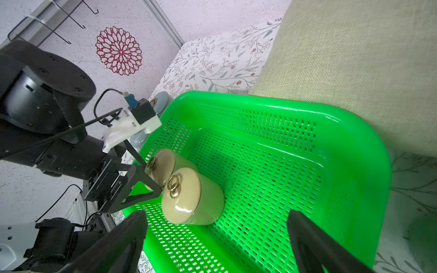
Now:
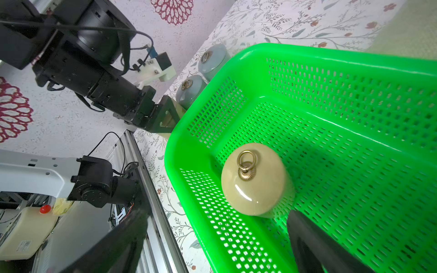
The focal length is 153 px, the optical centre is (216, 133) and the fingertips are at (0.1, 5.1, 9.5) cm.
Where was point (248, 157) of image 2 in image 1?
[174, 180]
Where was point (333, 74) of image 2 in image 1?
[236, 110]
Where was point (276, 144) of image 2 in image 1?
[216, 164]
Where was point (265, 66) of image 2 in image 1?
[197, 106]
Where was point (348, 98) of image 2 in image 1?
[250, 123]
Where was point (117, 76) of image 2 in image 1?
[71, 145]
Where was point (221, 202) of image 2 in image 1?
[172, 224]
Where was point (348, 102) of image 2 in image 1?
[252, 125]
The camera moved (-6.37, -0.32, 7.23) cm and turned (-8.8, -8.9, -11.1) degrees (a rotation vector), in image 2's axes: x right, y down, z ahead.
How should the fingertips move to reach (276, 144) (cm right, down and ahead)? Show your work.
Same point in image 1: (216, 164)
Lens distortion: small
Without the rotation = (216, 164) rotated by (8.8, 8.9, 11.1) degrees = (236, 142)
Disparity in x = 236 - 276 = -40 px
Pixels from centre = 236 - 216 = 20 px
Depth = (focal length * move right - pixels from centre * move ahead) / disparity = (153 * (-6.37) - 20 * 7.23) / (-40) = (-974.61 - 144.6) / (-40) = -1119.21 / (-40) = 28.0 cm
Right of the camera = (x - centre x) * depth / focal length = (276 - 216) * 28.0 / 153 = 11.0 cm
Down from the camera = (y - centre y) * depth / focal length = (144 - 133) * 28.0 / 153 = 2.0 cm
From the fingertips = (right, down, depth) - fingertips = (11.0, 2.0, 28.0) - (0.1, 5.1, 9.5) = (10.9, -3.1, 18.5) cm
Would the fingertips close on that exact spot? no
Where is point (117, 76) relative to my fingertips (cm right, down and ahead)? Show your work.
Same point in image 1: (71, 145)
Lens distortion: small, but non-square pixels can throw off triangulation
Depth: about 23.0 cm
Right of the camera: about -14.9 cm
Down from the camera: about -8.1 cm
From the fingertips = (right, down, depth) - fingertips = (-14.9, -8.1, 23.0) - (0.1, 5.1, 9.5) = (-15.0, -13.2, 13.5) cm
Would the fingertips close on that exact spot? no
